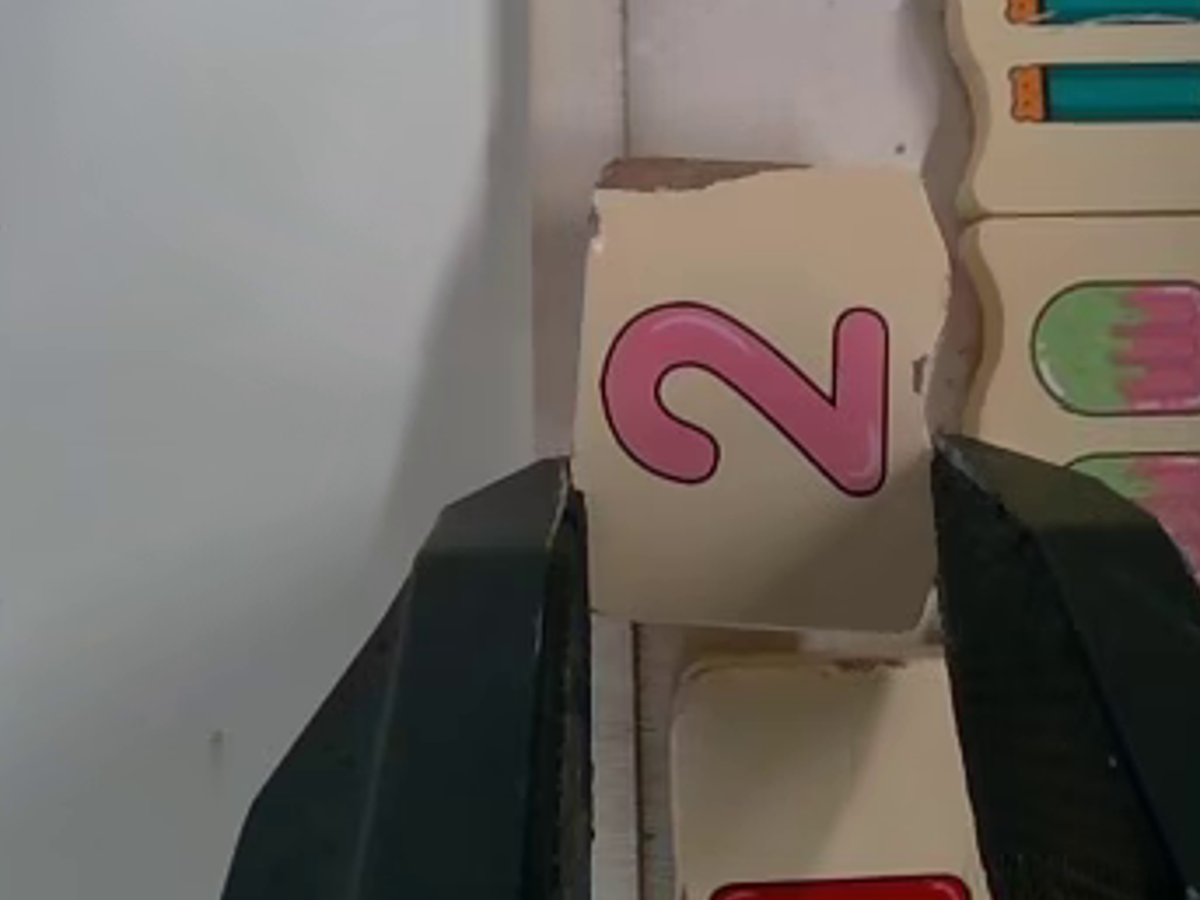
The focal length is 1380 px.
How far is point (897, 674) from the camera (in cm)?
11.0
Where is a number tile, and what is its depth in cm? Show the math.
Location: (760, 316)
Edge pixels: (747, 623), (771, 168)
Apparent span = sqrt((771 - 747)**2 + (623 - 168)**2) = 456 px
True span ~ 3.3 cm
Depth = focal length * true span / apparent span = 1380 * 3.3 / 456 = 10.0 cm
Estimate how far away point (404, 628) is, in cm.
7.4
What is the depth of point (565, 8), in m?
0.12
